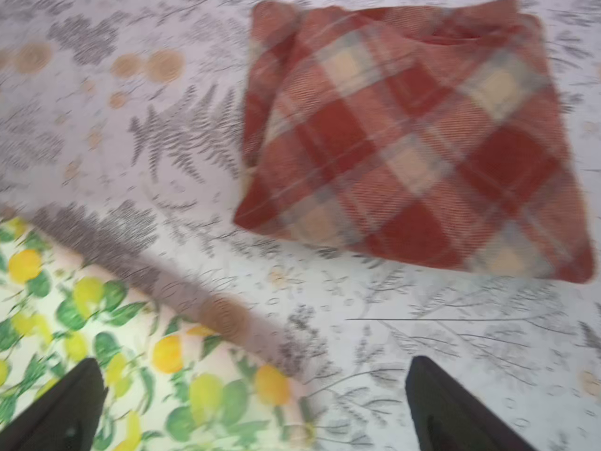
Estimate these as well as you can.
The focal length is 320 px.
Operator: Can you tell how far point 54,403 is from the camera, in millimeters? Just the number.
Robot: 71
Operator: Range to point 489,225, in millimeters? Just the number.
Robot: 246
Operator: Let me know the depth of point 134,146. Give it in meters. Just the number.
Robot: 0.272
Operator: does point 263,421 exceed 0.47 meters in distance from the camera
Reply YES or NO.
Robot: NO
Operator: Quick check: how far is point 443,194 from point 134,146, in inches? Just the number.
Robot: 10.3
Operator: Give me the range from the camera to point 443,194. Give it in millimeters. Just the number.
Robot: 248
